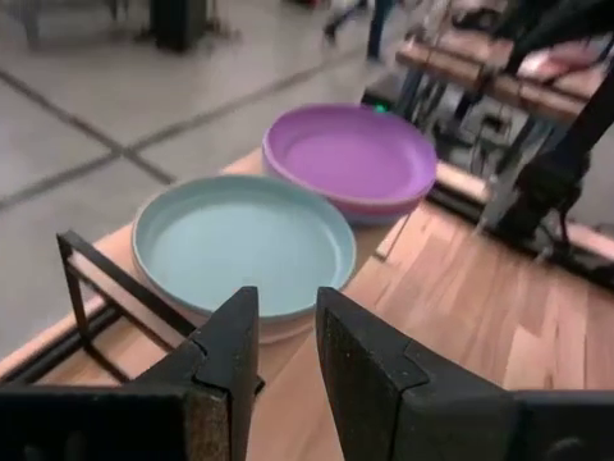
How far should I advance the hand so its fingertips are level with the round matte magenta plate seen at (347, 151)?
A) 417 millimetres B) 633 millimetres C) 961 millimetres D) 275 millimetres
A) 417 millimetres
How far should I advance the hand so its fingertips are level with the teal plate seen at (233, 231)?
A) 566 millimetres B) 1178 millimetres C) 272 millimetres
C) 272 millimetres
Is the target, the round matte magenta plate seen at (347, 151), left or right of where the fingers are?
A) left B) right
B) right
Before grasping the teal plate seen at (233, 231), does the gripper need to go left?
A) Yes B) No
A) Yes
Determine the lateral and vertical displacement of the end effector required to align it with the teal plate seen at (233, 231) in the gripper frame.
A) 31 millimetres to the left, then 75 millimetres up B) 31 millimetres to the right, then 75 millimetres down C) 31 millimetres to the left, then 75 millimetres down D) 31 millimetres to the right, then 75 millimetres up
C) 31 millimetres to the left, then 75 millimetres down
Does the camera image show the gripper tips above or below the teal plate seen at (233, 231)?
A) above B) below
B) below
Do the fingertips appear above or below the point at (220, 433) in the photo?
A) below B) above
B) above
